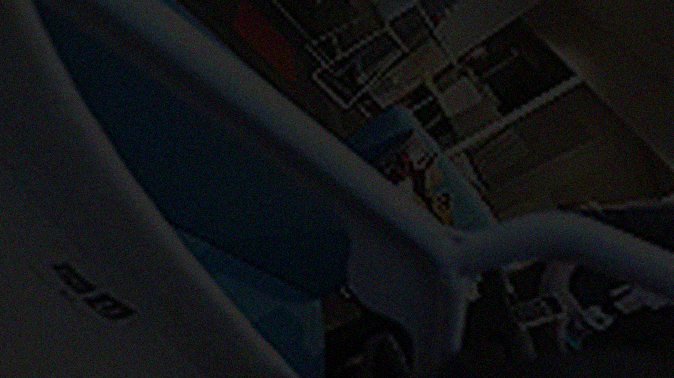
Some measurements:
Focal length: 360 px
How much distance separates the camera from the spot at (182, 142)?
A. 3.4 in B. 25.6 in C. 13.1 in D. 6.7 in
B
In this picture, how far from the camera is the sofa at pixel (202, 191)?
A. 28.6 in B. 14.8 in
A
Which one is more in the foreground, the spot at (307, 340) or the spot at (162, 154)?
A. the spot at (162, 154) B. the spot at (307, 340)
A
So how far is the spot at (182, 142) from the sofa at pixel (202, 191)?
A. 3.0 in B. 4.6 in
B
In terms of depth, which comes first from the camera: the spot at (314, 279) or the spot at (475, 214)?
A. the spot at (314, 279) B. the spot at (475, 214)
A
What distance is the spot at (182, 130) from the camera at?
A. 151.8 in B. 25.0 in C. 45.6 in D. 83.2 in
B
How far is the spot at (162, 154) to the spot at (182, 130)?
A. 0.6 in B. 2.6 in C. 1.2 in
B
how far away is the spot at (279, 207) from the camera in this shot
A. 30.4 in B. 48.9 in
A
